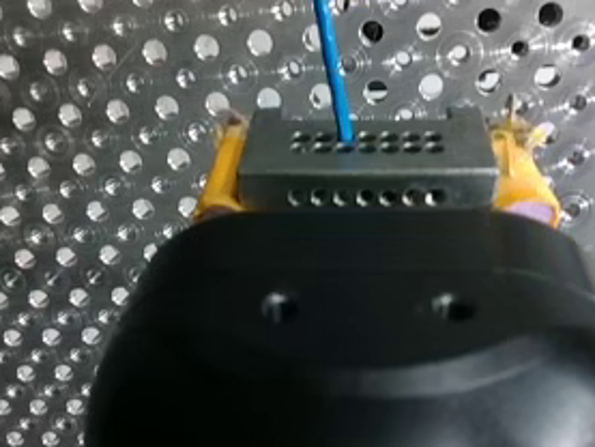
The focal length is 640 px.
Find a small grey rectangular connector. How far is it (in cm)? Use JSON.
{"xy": [417, 164], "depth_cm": 11.7}
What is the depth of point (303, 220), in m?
0.09
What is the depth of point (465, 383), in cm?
6.9
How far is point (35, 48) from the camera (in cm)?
24.5
